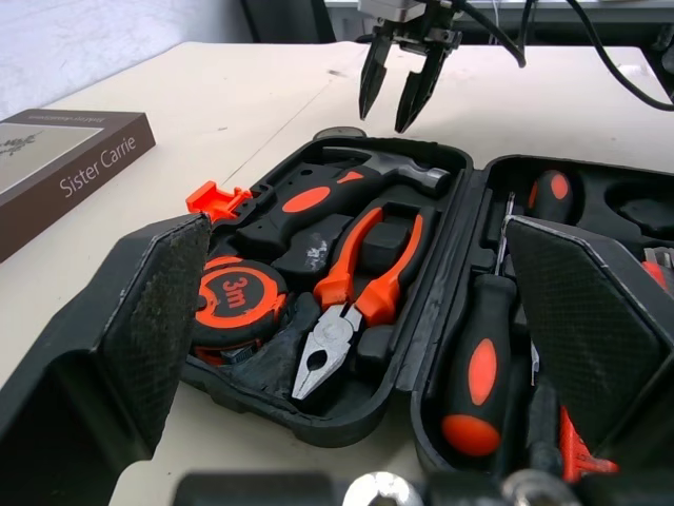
**I'd like to know which is nearer the camera: the tape measure located at [240, 299] or point [611, 200]. Tell me briefly.**
The tape measure located at [240, 299] is nearer the lens.

**Tell me the distance between the tape measure located at [240, 299] and point [611, 200]. (Unit: mm) Tell me briefly.**
246 millimetres

**is point [622, 348] further away than 80 millimetres from cam
Reply YES or NO.**
NO

